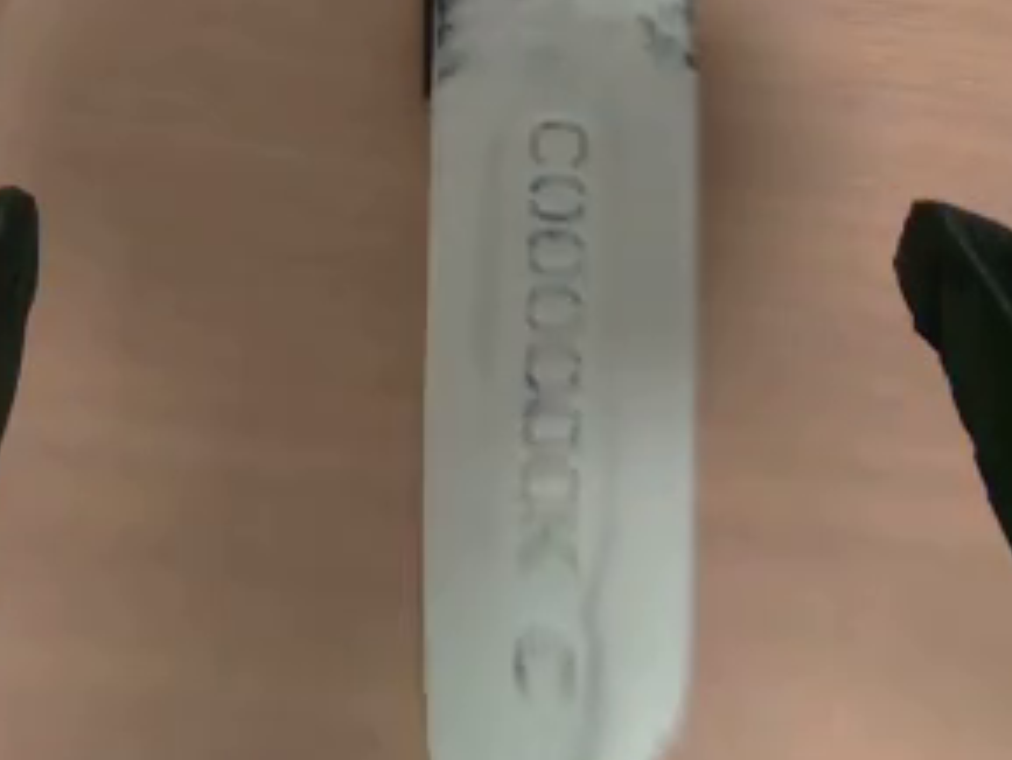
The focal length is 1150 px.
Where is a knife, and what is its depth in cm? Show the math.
Pixel: (558, 376)
Edge pixels: (433, 238), (695, 249)
Size in the image = √((695 − 433)² + (249 − 238)²) = 262 px
True size ≈ 4.4 cm
Distance from the camera = focal length × true size ÷ size in the image = 1150 × 4.4 ÷ 262 = 19.3 cm
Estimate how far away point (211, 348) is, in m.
0.202
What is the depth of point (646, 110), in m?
0.196
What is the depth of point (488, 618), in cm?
18.2
